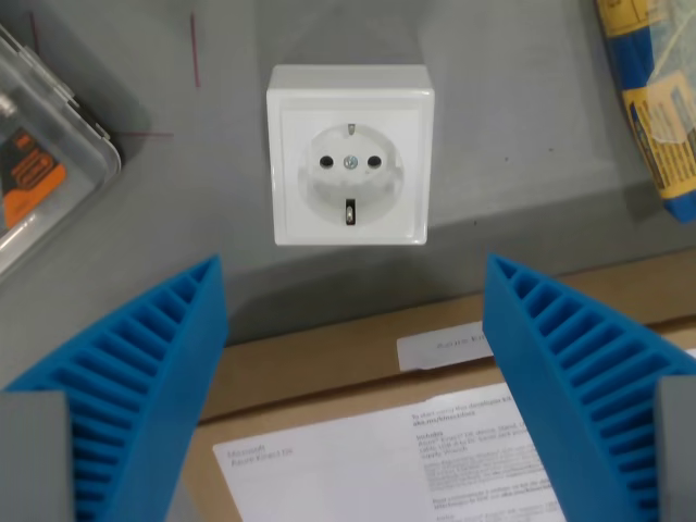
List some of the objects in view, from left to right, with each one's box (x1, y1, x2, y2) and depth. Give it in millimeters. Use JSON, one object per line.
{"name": "clear plastic case", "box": [0, 26, 122, 278], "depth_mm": 269}
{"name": "brown cardboard box", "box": [183, 250, 696, 522], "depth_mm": 288}
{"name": "white power socket", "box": [268, 65, 434, 245], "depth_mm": 254}
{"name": "blue yellow package", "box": [597, 0, 696, 223], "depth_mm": 253}

